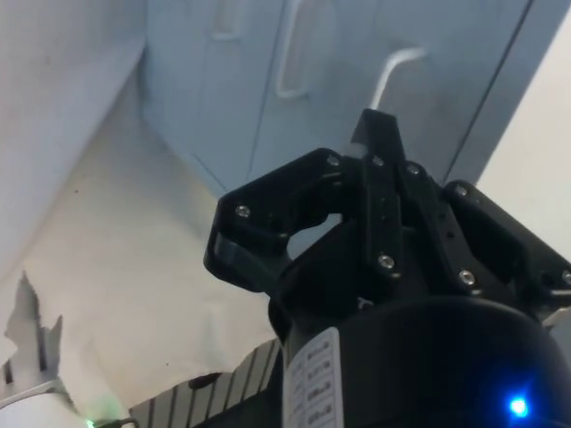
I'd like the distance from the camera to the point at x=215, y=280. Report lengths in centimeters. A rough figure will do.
roughly 82 cm

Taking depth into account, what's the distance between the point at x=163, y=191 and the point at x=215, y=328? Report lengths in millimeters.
roughly 320 mm

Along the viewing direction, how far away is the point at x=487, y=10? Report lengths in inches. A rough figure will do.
roughly 10 in

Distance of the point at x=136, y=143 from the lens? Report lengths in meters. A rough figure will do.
roughly 0.58 m

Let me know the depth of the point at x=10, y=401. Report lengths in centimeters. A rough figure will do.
roughly 70 cm

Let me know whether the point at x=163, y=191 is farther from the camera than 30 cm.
yes

